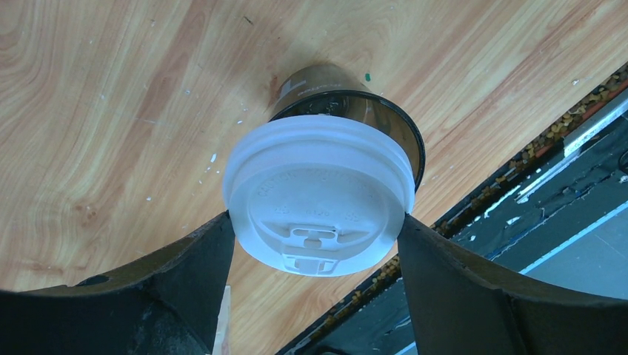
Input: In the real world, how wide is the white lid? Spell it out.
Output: Eight centimetres.
